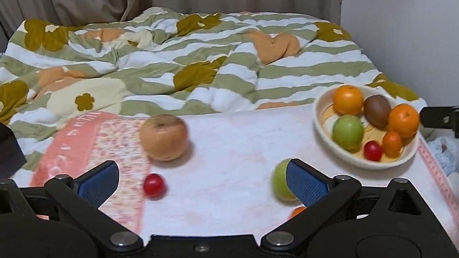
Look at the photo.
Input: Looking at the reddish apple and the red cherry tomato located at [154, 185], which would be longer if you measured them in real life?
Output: The reddish apple.
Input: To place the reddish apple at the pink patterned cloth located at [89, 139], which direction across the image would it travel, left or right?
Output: Left.
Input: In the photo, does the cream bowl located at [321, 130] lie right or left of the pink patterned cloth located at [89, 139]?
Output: Right.
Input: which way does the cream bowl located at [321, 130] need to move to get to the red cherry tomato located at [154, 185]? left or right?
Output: Left.
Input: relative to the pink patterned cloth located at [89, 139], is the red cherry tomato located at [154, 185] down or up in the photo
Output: Down.
